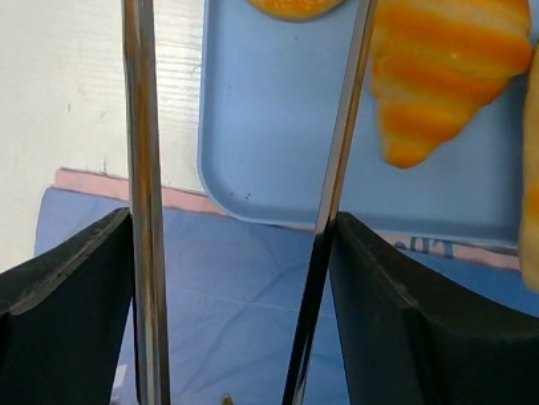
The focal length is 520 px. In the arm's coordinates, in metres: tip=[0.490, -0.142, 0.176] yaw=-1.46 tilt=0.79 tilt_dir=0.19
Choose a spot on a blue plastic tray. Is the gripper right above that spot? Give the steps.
Blue plastic tray: at (259, 126)
Going straight down, the gripper lands at: (264, 164)
Error right in the picture ~ -0.003 m
Error up in the picture ~ 0.021 m
Picture right, in the arm's axes = (cos(yaw), sin(yaw)) = (cos(-1.46), sin(-1.46)) = (0.111, -0.994)
Picture up, in the arm's axes = (-sin(yaw), cos(yaw)) = (0.994, 0.111)
Move = error right * picture right + error up * picture up = -0.003 * (0.111, -0.994) + 0.021 * (0.994, 0.111) = (0.021, 0.005) m
New position = tip + move = (0.490, -0.142) + (0.021, 0.005) = (0.511, -0.137) m
Length of the move = sqrt(0.021**2 + 0.005**2) = 0.022 m
Lined up (within 0.02 m)? 0.022 >= 0.02, so no
